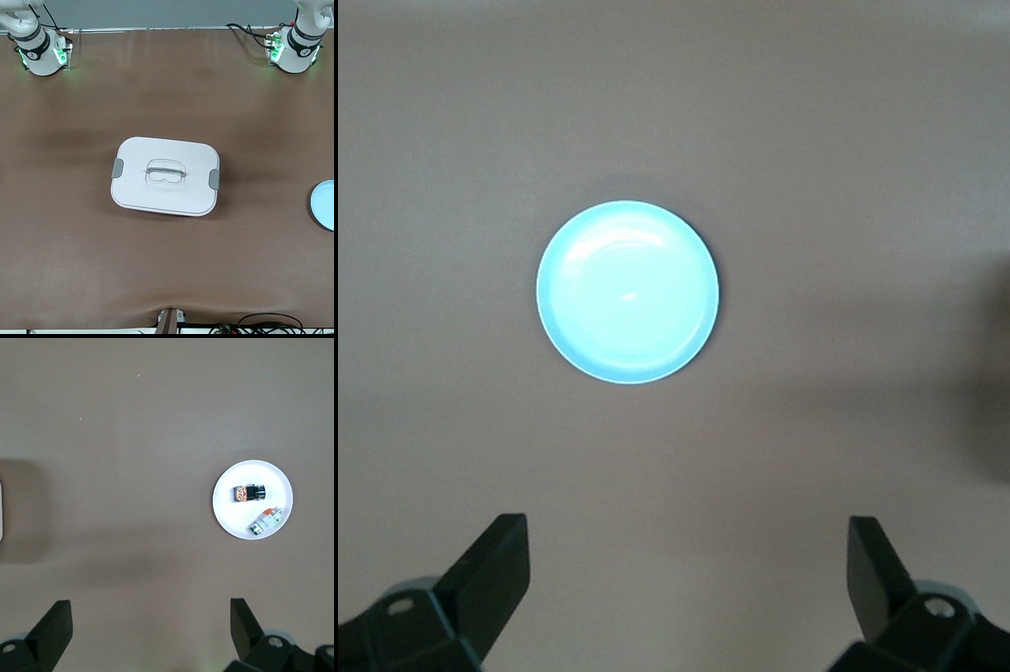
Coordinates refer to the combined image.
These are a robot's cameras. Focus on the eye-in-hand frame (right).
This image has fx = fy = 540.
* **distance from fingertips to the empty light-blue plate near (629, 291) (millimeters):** 426
